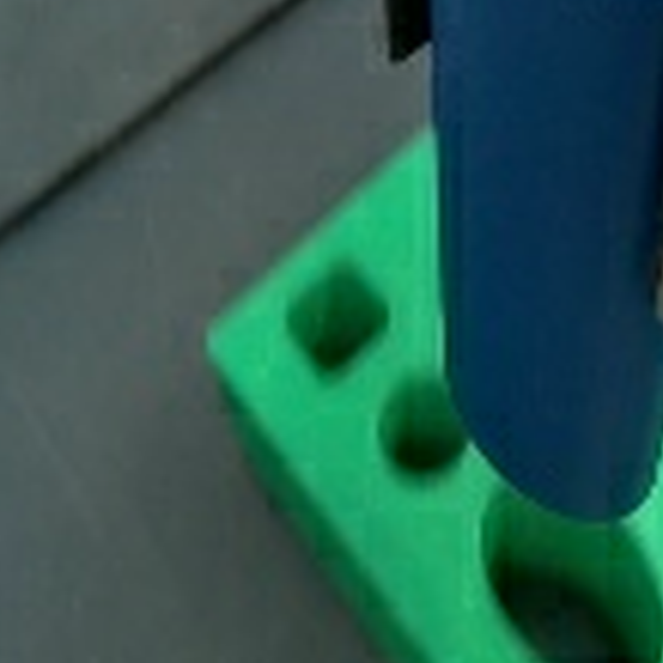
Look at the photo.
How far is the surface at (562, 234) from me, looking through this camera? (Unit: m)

0.14m

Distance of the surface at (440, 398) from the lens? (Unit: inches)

11in

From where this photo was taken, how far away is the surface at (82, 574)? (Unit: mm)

321mm

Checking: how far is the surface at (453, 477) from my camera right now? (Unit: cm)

26cm

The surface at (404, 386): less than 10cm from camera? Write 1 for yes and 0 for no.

0

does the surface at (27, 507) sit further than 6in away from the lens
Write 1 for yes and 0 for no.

1

